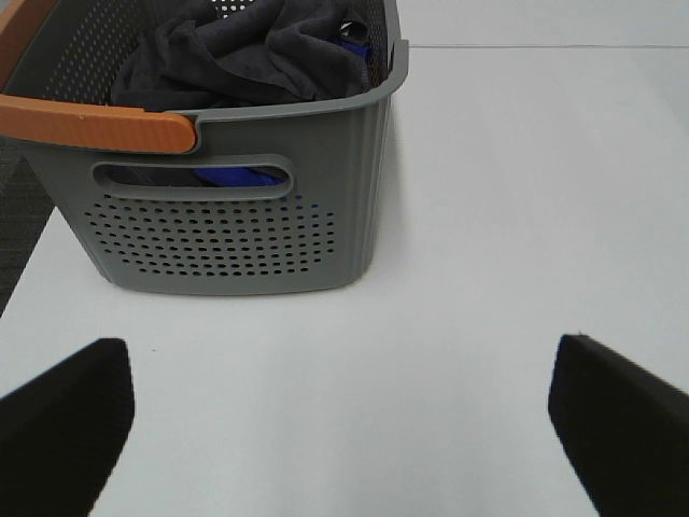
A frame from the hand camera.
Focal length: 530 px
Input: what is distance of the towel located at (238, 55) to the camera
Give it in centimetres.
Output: About 52.8 cm.
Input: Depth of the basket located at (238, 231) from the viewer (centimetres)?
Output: The depth is 36.7 cm.
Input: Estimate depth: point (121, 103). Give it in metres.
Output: 0.441 m from the camera.
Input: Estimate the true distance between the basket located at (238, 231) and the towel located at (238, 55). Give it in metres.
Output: roughly 0.240 m
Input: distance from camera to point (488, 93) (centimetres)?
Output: I'd estimate 63.7 cm.
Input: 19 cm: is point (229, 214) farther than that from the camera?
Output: yes
